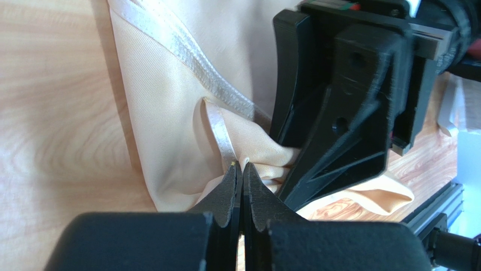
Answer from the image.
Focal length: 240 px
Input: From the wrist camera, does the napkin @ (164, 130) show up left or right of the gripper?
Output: Left.
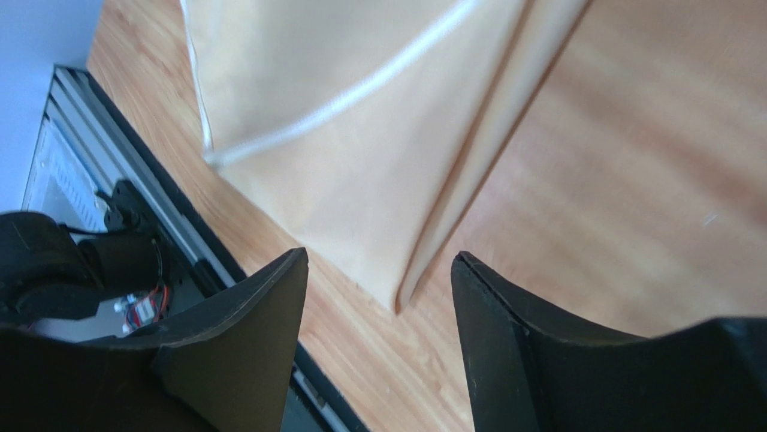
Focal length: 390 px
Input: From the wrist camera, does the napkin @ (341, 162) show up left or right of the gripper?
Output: Left.
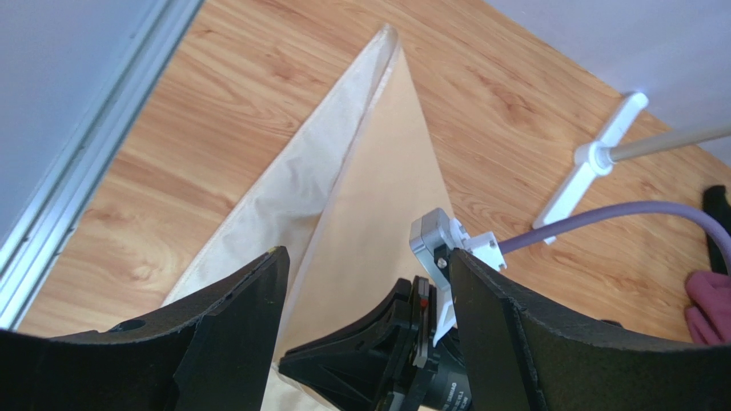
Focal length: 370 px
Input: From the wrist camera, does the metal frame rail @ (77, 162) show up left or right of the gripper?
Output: Left.
